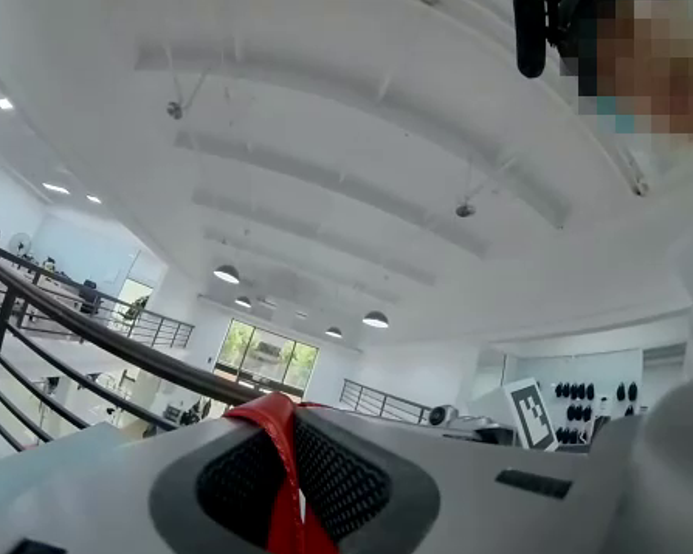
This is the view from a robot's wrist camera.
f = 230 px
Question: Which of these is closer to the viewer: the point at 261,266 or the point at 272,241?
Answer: the point at 272,241

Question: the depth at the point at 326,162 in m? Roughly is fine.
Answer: 3.3 m

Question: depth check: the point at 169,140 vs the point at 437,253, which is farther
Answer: the point at 437,253

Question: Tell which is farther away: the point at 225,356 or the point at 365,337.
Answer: the point at 365,337

